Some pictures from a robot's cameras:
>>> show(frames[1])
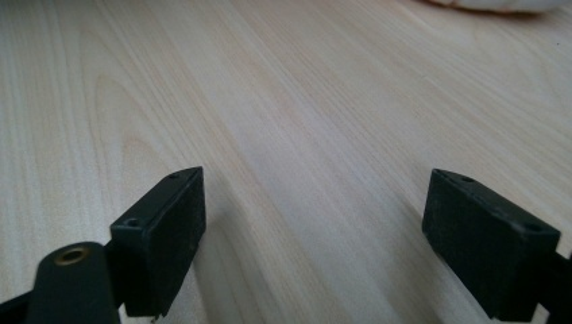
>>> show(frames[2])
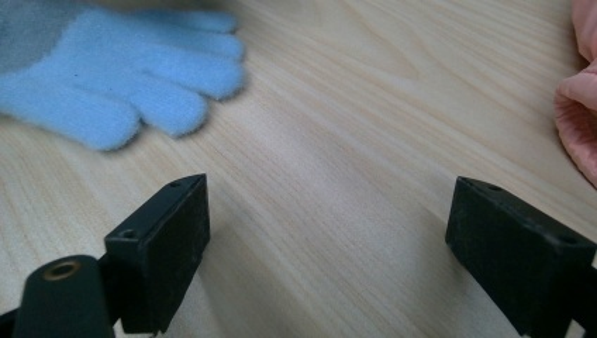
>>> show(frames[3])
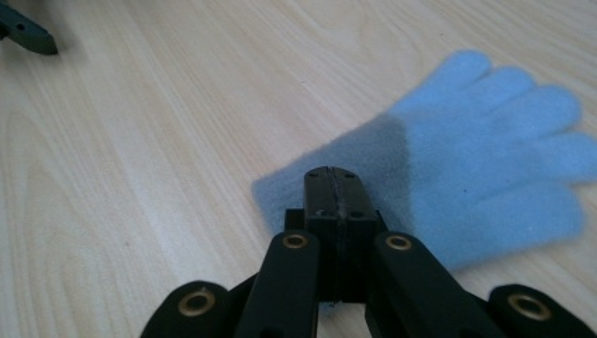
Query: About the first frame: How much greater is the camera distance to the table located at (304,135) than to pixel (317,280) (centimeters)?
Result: 2.8 cm, approximately.
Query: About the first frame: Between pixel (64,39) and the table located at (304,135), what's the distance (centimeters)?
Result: That's roughly 14.1 cm.
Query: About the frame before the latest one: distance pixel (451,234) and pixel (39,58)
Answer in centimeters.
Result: Best guess: 17.6 cm.
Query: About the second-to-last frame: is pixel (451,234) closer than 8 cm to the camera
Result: nope
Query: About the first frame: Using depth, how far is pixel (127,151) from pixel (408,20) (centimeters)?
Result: I get 15.5 cm.
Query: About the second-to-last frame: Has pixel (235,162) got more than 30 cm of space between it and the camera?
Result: nope
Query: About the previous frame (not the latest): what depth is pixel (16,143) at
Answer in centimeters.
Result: Around 12.1 cm.
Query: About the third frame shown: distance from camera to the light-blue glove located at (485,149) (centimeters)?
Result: Roughly 12.9 cm from the viewpoint.
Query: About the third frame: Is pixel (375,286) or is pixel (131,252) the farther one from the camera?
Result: Looks like pixel (131,252).
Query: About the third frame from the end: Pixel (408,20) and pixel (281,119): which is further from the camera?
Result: It's pixel (408,20).
